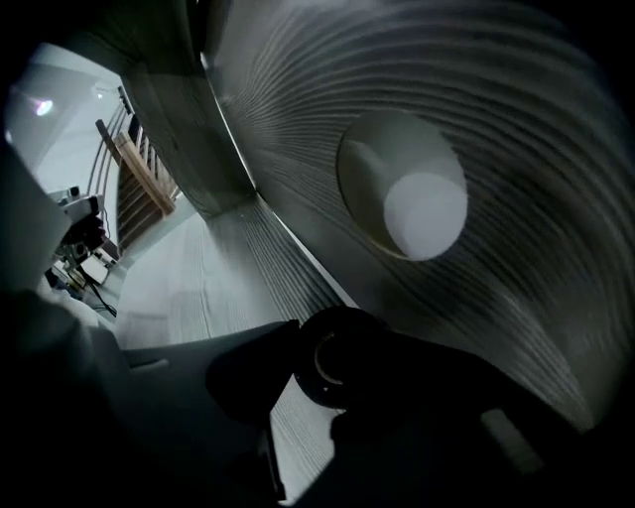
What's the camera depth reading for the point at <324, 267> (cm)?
15.8

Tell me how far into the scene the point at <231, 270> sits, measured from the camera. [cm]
18.2

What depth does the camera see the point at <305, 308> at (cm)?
13.7

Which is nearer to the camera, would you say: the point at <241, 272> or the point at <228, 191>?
point at <241, 272>

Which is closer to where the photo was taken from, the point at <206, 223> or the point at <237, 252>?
point at <237, 252>

